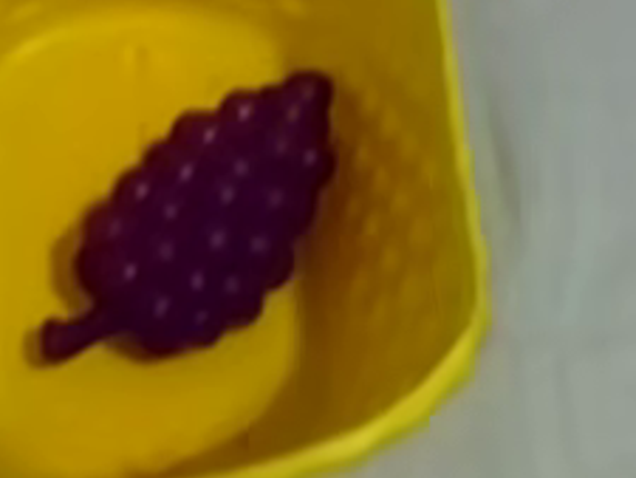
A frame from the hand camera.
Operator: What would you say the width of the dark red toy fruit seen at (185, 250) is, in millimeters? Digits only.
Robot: 63
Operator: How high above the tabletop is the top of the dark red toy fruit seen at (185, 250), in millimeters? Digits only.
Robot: 46
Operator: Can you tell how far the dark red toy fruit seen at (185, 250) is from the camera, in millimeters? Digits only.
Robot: 366
